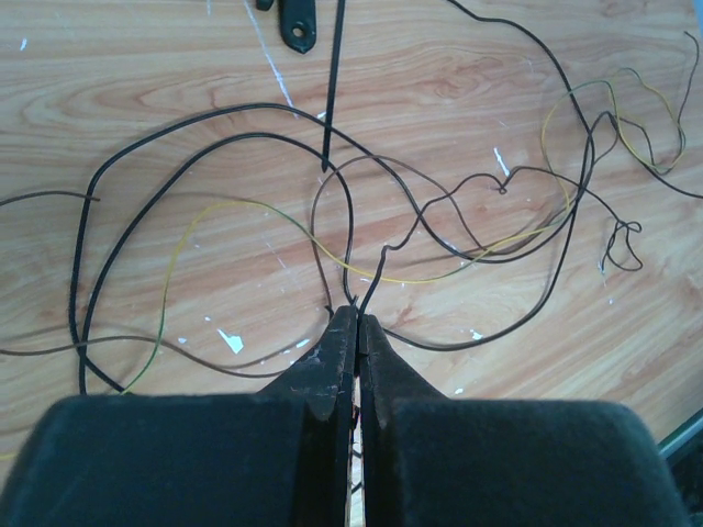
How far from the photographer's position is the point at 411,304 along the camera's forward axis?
0.997ft

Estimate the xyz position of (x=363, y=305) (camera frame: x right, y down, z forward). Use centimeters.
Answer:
(0.3, 2.5, 27.8)

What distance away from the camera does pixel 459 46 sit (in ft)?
1.135

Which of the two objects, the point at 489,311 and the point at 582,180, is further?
the point at 582,180

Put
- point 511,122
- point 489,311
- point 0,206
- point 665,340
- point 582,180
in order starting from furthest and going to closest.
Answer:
point 665,340 → point 582,180 → point 511,122 → point 489,311 → point 0,206

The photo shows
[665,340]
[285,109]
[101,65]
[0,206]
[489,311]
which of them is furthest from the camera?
[665,340]

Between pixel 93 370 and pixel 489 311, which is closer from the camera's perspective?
pixel 93 370

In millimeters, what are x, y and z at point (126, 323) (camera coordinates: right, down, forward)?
(-124, 30, 228)

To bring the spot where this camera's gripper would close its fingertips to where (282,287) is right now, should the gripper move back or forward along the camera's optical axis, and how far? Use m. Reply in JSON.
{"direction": "forward", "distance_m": 0.117}

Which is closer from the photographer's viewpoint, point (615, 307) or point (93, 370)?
point (93, 370)

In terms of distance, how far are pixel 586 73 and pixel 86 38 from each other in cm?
41.7

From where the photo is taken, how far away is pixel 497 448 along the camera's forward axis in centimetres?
3.1

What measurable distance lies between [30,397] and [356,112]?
0.828 feet

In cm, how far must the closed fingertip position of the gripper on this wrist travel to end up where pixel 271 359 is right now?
12.7

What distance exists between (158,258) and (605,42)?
1.532 ft

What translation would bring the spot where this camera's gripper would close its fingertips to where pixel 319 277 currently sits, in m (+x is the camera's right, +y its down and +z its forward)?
(-0.024, -0.012, 0.127)

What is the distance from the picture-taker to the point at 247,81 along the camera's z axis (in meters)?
0.269

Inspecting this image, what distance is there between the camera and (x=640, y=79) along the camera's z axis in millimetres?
450

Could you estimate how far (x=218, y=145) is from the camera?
0.836 feet

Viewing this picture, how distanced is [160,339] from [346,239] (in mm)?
128

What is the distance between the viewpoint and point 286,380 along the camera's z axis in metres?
0.086

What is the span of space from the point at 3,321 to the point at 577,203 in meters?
0.409

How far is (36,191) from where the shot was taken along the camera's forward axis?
0.216m

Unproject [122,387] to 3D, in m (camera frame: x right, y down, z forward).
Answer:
(-0.125, 0.063, 0.224)

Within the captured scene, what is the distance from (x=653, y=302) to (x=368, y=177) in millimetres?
327

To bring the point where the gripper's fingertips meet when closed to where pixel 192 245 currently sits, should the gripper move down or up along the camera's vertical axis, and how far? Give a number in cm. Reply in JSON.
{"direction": "up", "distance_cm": 3.1}

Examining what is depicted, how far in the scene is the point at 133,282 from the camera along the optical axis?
0.231 m
